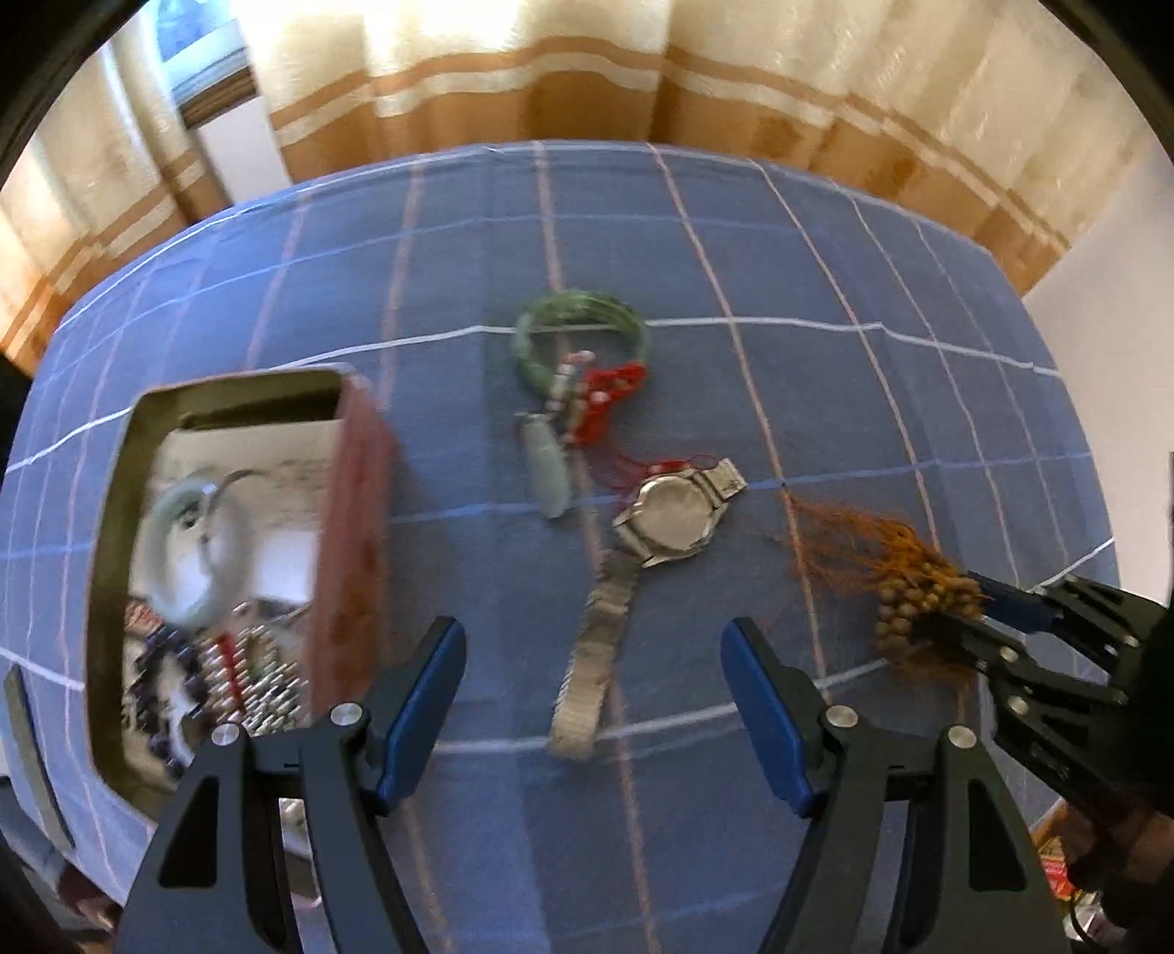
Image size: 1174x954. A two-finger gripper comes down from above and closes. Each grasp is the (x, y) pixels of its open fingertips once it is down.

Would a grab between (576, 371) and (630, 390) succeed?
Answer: No

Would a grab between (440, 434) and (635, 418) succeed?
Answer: No

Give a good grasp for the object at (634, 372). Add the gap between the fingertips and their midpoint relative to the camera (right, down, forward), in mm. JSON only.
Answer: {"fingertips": [[533, 374], [627, 442]], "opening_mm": 52, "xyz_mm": [-5, -42, 189]}

